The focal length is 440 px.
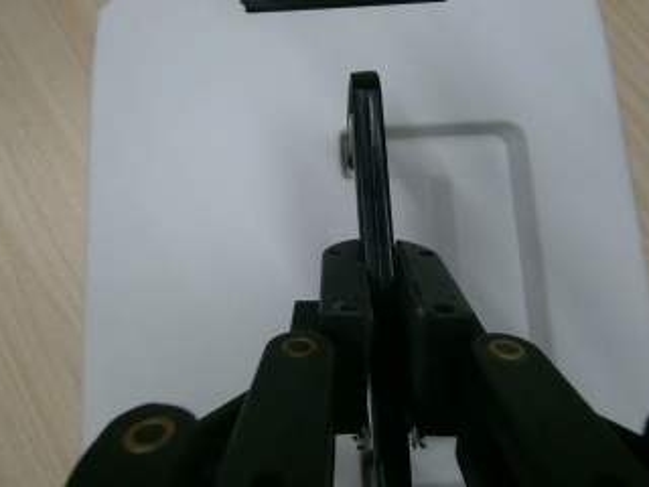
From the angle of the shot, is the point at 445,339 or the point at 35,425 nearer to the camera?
the point at 445,339

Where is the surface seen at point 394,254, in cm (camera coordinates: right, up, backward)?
(1.5, -0.2, -9.7)

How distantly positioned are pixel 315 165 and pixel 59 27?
0.421ft

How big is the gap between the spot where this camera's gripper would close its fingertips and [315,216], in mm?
31

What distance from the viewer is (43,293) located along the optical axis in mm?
162

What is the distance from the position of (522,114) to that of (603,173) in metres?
0.032

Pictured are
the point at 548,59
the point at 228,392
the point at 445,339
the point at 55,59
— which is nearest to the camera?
the point at 445,339

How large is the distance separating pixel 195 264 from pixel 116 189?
0.116 ft

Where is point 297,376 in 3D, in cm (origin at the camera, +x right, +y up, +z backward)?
(-0.4, -1.9, -6.4)

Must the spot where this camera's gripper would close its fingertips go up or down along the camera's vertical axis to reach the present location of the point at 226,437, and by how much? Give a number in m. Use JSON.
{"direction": "down", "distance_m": 0.021}

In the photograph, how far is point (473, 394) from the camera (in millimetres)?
67

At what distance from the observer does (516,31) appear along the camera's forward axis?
5.75 inches

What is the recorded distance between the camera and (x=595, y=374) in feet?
0.429

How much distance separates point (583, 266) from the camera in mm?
134

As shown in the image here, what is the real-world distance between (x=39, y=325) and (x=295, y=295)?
0.101 metres

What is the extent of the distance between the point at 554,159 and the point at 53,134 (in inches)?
7.18

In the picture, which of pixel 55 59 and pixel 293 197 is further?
pixel 55 59

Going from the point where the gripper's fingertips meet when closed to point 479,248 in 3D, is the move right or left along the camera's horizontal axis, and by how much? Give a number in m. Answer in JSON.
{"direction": "right", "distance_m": 0.039}

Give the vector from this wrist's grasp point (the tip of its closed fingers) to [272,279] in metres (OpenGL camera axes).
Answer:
(-0.026, -0.004, -0.022)

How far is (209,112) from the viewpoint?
14.2 cm

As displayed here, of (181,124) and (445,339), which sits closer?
(445,339)

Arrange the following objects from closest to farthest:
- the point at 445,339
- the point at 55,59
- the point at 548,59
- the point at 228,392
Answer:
the point at 445,339, the point at 228,392, the point at 548,59, the point at 55,59

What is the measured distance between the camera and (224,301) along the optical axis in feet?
0.439

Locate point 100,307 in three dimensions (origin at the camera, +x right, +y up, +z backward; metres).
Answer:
(-0.068, -0.019, -0.135)

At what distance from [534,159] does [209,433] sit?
4.98 inches

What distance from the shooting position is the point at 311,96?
143 mm

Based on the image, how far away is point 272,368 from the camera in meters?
0.066
